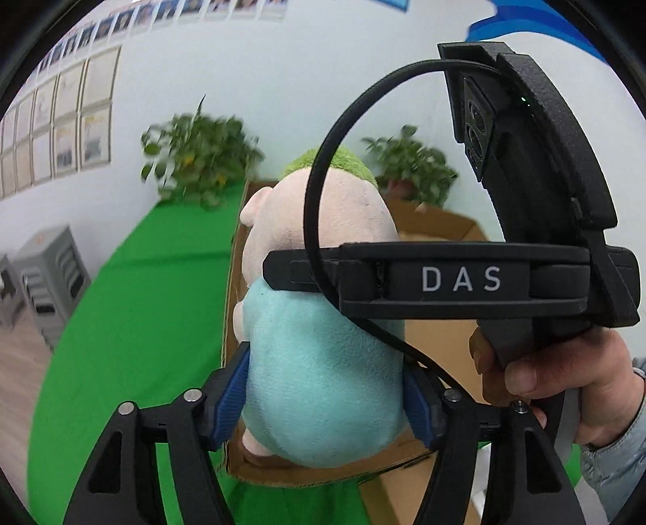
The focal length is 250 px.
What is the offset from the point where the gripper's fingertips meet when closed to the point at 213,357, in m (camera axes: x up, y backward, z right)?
(-0.080, -0.188, -0.157)

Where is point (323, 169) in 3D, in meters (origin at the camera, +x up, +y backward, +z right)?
(0.029, -0.064, 0.000)

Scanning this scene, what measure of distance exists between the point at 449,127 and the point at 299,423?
130.8 centimetres

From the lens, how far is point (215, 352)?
32.7 cm

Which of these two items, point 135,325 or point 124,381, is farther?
point 135,325

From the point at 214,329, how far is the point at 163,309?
102 mm

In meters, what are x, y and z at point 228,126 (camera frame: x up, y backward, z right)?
(0.601, -0.808, -0.378)

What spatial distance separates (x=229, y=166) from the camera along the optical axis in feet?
2.566

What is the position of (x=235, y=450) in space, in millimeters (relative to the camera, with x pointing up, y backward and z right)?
(-136, -152, -69)

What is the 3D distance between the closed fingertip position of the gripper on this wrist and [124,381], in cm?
30.8

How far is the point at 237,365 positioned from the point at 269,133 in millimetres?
1135

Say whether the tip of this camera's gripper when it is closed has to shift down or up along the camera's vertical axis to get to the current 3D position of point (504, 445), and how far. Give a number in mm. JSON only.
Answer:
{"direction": "down", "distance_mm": 21}

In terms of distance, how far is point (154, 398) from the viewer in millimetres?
233

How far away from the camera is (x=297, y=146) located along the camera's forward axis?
103.9 cm

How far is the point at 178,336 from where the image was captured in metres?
0.327

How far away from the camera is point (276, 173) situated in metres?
1.102

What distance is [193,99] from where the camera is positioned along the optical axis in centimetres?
78.4

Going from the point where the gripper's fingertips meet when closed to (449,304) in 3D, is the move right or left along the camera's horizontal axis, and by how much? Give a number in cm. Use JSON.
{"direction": "right", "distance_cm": 3.1}

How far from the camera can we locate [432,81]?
34.68 inches

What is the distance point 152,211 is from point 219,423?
82.0cm

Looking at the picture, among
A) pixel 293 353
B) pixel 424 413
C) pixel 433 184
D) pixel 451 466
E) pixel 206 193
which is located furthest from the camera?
pixel 433 184

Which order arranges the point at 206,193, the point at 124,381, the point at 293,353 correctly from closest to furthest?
the point at 293,353
the point at 124,381
the point at 206,193

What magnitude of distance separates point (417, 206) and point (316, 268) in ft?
1.364

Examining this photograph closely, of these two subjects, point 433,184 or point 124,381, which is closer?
point 124,381

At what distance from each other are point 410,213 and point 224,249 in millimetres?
421

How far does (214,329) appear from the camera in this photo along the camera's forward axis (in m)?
0.363

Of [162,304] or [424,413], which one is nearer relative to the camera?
[424,413]
